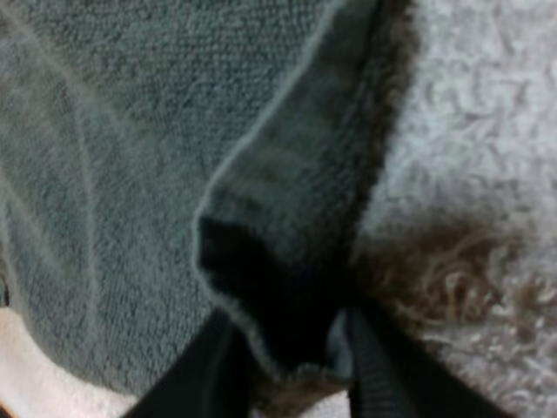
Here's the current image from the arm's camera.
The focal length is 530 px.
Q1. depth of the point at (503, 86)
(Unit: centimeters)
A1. 8.2cm

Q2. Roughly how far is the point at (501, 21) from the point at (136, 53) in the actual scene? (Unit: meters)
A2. 0.109m

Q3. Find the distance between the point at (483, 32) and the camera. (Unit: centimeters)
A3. 8.2cm

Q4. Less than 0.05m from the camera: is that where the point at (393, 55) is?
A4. No

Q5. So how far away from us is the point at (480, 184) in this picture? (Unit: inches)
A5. 3.5in

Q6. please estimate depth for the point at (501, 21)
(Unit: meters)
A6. 0.079m

